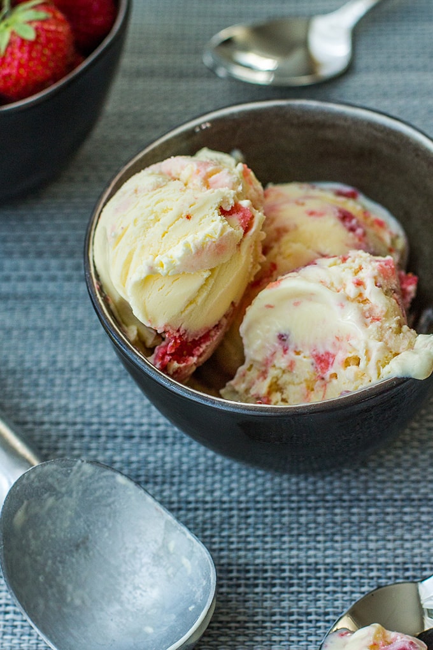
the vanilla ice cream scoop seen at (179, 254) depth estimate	12.2in
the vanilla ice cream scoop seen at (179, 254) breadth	1.9in
